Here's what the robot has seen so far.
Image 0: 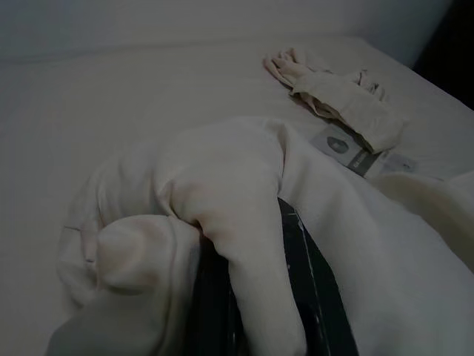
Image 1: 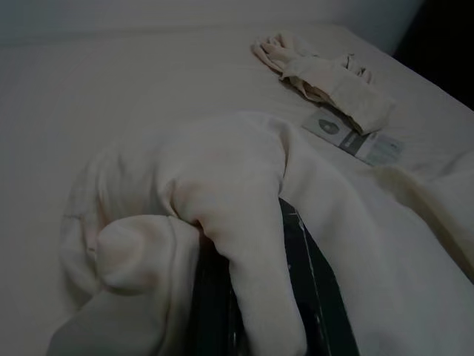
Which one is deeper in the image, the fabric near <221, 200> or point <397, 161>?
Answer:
point <397, 161>
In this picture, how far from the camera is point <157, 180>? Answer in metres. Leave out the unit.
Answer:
0.107
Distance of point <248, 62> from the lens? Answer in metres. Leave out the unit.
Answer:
0.812
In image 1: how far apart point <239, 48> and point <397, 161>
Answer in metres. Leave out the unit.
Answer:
0.522
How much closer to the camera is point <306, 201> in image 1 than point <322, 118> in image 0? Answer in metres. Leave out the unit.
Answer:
0.598
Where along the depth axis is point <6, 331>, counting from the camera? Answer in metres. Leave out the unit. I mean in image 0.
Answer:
0.322
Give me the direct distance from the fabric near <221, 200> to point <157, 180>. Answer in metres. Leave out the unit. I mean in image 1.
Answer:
0.037
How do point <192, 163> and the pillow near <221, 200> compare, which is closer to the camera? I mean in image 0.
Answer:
pillow near <221, 200>
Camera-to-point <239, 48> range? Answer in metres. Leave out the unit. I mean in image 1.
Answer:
0.859
